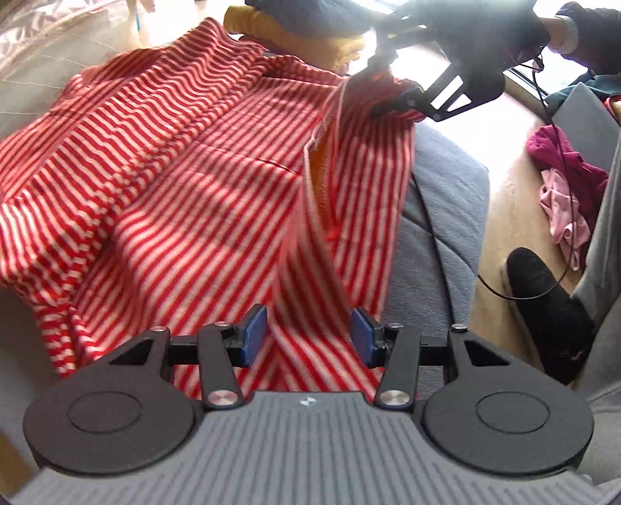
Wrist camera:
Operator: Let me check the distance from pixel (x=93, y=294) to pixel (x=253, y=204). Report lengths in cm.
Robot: 14.2cm
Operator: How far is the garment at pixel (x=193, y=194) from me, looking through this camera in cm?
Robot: 21.4cm
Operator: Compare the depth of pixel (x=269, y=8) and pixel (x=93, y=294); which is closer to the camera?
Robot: pixel (x=93, y=294)
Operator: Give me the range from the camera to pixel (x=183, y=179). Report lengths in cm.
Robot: 21.9cm
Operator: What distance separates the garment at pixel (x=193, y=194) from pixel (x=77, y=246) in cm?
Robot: 10.1cm
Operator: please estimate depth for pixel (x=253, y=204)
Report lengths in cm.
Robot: 22.1cm
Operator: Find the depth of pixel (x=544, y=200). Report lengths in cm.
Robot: 51.3cm
